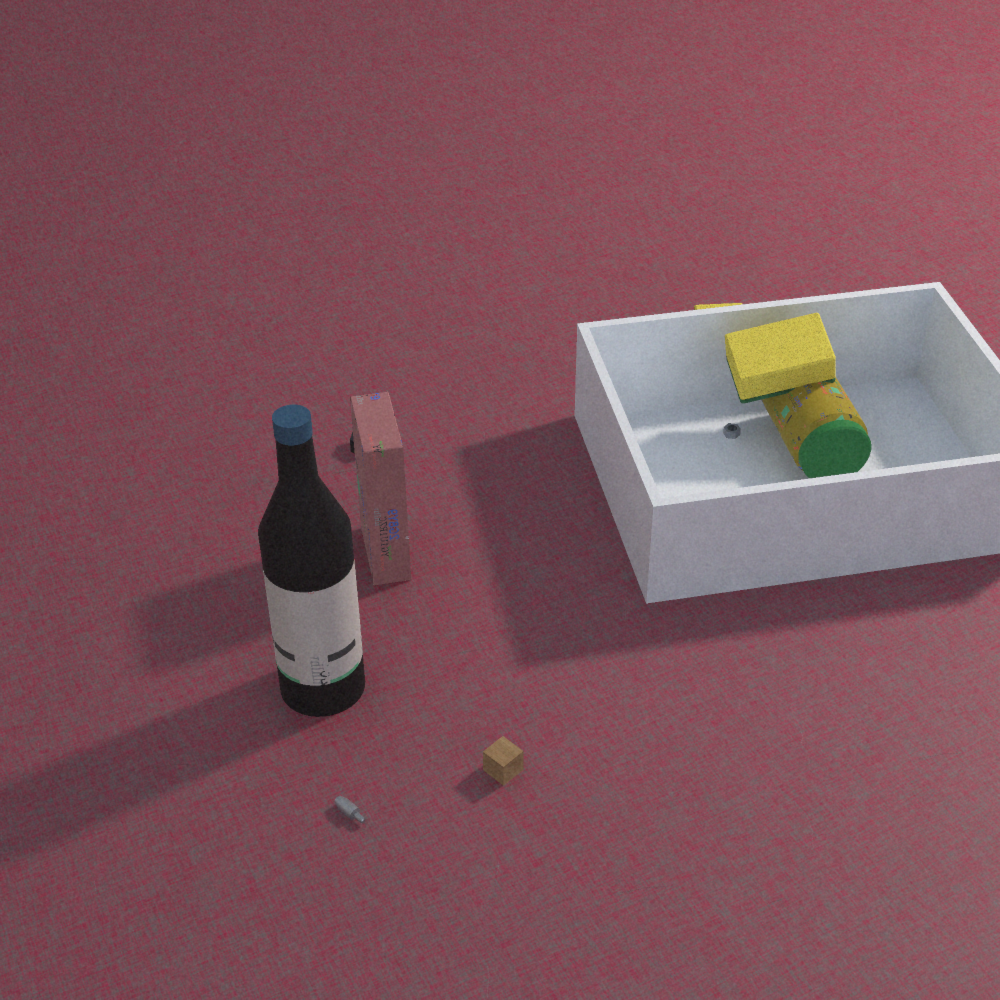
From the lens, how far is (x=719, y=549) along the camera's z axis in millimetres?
1445

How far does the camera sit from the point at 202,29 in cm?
248.7

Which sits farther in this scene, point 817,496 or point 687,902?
point 817,496

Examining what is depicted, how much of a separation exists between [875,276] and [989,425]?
0.384m

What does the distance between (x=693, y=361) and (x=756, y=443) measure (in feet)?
0.363

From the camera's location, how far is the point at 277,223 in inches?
79.46

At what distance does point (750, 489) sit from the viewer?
141.2cm

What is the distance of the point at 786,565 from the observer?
1.476 m

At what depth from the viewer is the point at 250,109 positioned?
89.33 inches

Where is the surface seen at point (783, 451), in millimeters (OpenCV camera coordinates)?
(299, -51, 1643)

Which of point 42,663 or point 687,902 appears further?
point 42,663

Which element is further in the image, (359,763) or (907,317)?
(907,317)

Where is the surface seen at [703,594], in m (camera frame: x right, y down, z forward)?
(0.193, 0.090, 1.479)

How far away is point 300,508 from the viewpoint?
123.4 cm

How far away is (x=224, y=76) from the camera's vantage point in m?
2.354

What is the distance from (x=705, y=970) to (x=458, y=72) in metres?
1.569

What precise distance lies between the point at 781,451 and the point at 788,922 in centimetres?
58.5
